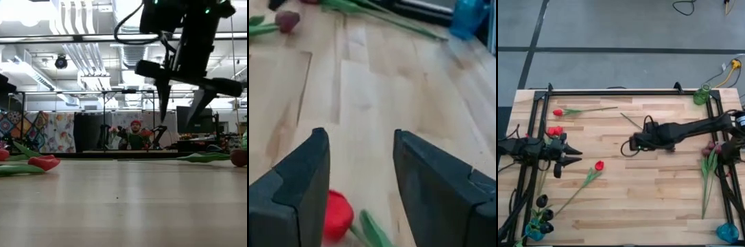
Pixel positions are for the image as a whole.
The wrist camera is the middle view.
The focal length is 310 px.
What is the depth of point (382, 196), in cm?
26.6
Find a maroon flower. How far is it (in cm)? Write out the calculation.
Position in the image: (288, 21)
Endpoints: (275, 21), (299, 21)
Size in the image = 299 − 275 = 24 px
Real size ≈ 3.8 cm
Distance from the camera = focal length × real size / size in the image = 310 × 3.8 / 24 = 49.1 cm
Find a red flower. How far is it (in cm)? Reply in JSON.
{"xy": [335, 214], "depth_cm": 21.2}
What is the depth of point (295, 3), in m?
0.63
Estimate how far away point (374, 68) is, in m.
0.47
